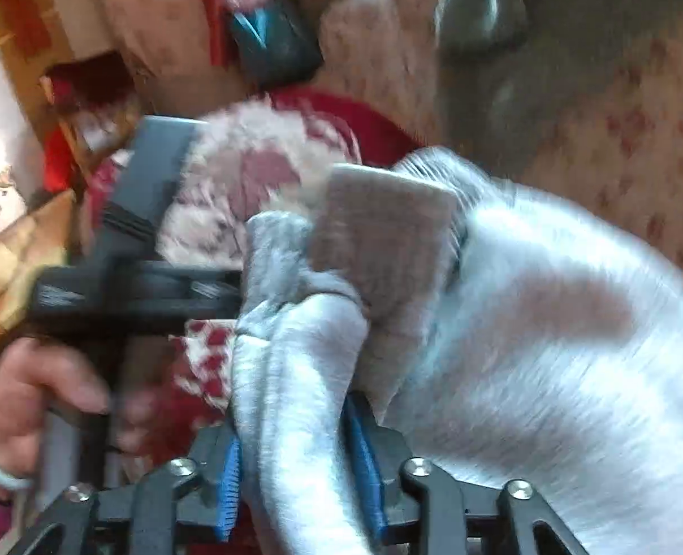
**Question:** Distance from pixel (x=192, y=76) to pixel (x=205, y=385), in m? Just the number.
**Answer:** 1.314

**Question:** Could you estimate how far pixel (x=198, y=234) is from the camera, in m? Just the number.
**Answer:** 0.406

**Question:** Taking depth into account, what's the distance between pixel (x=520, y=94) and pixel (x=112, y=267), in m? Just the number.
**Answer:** 0.444

